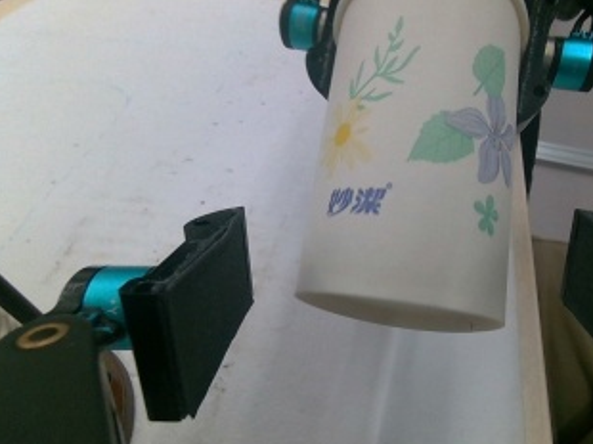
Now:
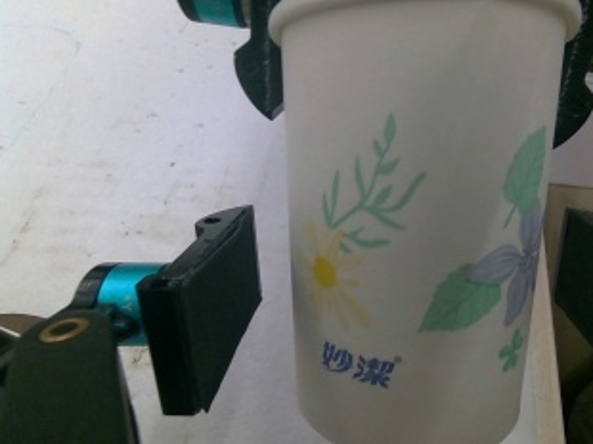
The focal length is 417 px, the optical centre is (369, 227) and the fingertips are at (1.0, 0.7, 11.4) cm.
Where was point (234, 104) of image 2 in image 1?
[261, 154]
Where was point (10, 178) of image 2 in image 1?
[59, 209]
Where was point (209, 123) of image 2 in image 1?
[237, 169]
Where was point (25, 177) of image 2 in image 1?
[72, 207]
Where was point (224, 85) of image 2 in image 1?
[253, 137]
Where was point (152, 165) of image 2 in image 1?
[184, 202]
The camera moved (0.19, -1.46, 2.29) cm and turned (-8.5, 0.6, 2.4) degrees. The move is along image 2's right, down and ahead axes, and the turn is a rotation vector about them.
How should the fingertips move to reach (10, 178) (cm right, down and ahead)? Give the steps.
Match in image 1: (59, 209)
Lens distortion: small
Without the rotation = (59, 209) rotated by (8.5, -0.6, -2.4) degrees = (46, 159)
Shift in x = 46 − 10 = 36 px
Pixels from centre = 46 − 369 = -323 px
Depth = (focal length × move right − pixels from centre × move ahead) / shift = (417 × 0.19 − (-323) × 2.29) / 36 = (79.23 − (-739.67)) / 36 = 818.9 / 36 = 22.7 cm
Right of the camera ≈ -19.8 cm
Down from the camera ≈ -2.7 cm
From the fingertips = (right, down, depth) − fingertips = (-19.8, -2.7, 22.7) − (1.0, 0.7, 11.4) = (-20.8, -3.4, 11.3) cm
Between the fingers? no
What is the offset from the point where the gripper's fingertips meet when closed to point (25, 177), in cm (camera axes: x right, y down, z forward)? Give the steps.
Match in image 1: (72, 207)
Lens distortion: small
Without the rotation = (72, 207) rotated by (8.5, -0.6, -2.4) degrees = (59, 157)
Shift in x = 59 − 25 = 34 px
Pixels from centre = 59 − 369 = -310 px
Depth = (focal length × move right − pixels from centre × move ahead) / shift = (417 × 0.19 − (-310) × 2.29) / 34 = (79.23 − (-709.9)) / 34 = 789.13 / 34 = 23.2 cm
Right of the camera ≈ -19.4 cm
Down from the camera ≈ -2.9 cm
From the fingertips = (right, down, depth) − fingertips = (-19.4, -2.9, 23.2) − (1.0, 0.7, 11.4) = (-20.4, -3.6, 11.8) cm
Between the fingers? no
